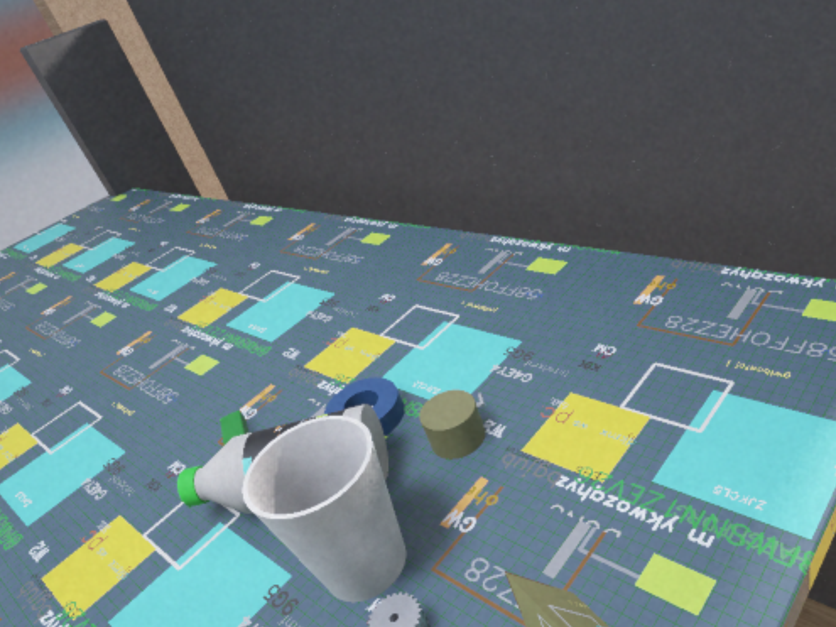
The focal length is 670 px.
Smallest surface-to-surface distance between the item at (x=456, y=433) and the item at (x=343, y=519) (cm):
6.8 centimeters
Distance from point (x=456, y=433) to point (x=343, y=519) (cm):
13.9 centimeters
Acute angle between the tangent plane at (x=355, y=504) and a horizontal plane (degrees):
83 deg
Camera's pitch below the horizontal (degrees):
30 deg
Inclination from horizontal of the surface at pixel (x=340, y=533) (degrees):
83 deg
